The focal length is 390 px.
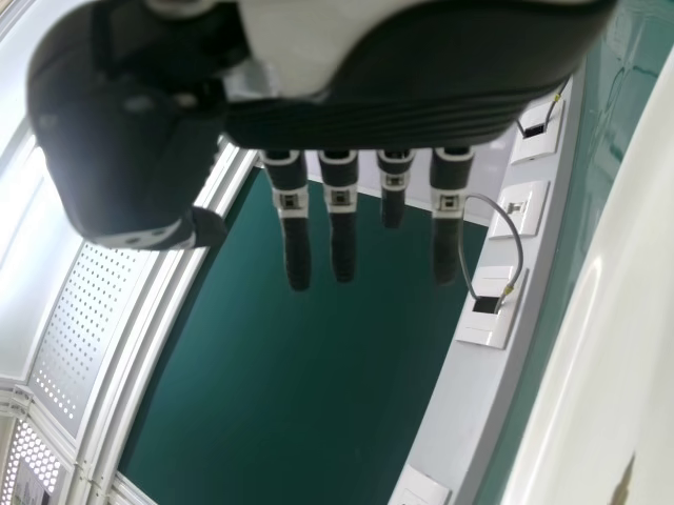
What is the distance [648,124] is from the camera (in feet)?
0.591

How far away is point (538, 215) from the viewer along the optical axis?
1.762ft

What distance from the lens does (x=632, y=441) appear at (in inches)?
4.57

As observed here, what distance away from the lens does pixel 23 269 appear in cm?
63.2

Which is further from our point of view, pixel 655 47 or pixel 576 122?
pixel 576 122

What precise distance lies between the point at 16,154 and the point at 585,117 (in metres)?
1.036

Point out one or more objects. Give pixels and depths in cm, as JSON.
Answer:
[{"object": "plate", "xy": [600, 389], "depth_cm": 17.1}]

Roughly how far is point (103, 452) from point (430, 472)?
0.555 metres

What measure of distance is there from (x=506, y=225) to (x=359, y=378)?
0.327m

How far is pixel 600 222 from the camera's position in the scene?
235 mm

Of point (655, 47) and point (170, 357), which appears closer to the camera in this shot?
point (655, 47)

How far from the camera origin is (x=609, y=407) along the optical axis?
152mm

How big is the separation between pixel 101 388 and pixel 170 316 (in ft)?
0.642

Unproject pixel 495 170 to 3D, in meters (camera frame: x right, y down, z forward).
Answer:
(0.268, -0.107, 0.686)

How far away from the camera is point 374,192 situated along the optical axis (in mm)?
685

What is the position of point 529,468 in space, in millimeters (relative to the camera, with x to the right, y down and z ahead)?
(110, 150, 194)

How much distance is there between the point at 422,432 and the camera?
0.474m

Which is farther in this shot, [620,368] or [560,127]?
[560,127]
